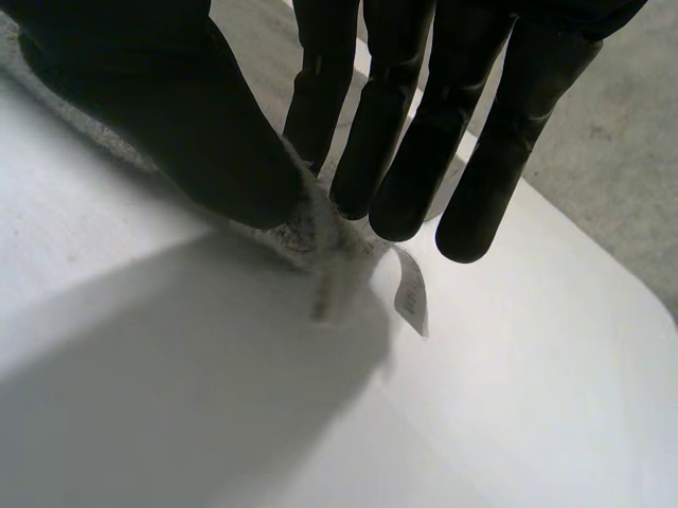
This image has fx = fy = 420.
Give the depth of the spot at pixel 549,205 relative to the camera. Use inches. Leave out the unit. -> 23.1
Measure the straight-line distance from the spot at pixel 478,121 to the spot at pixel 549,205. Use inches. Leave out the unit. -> 6.3
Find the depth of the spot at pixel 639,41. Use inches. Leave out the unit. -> 20.0
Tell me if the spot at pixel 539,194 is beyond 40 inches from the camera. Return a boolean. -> False
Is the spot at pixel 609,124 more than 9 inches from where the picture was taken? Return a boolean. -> True
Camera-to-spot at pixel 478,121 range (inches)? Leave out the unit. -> 24.2
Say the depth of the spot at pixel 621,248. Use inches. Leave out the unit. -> 23.1
